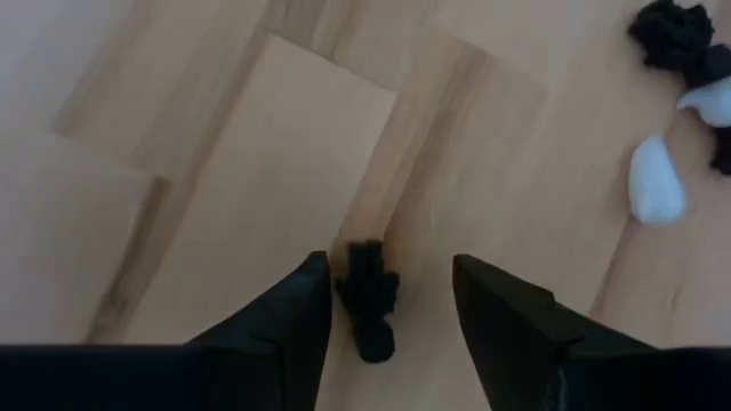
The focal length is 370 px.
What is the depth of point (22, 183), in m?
0.098
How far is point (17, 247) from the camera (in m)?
0.099
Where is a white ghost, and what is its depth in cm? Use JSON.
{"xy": [656, 187], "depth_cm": 12.1}
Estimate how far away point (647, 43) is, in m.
0.125
